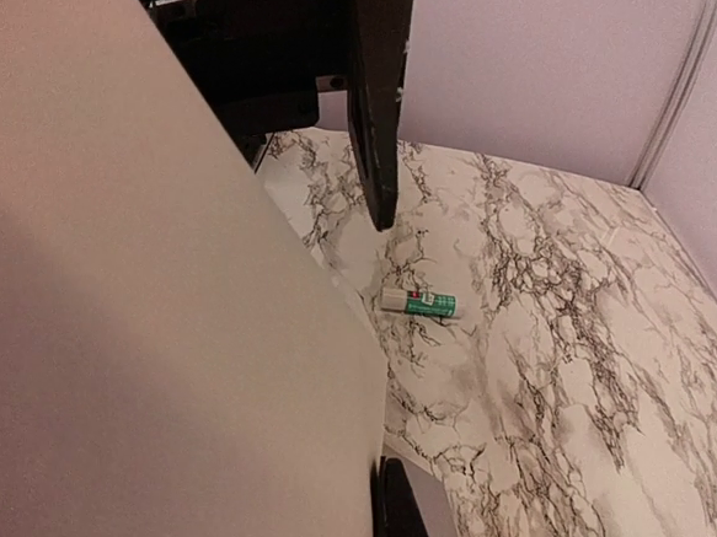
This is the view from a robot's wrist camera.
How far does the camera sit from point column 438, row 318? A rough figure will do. 16 in.
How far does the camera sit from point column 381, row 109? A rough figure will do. 4 in.
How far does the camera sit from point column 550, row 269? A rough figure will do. 19 in.
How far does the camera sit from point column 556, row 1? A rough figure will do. 22 in.
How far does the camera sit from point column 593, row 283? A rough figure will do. 19 in.
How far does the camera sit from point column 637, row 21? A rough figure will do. 22 in.
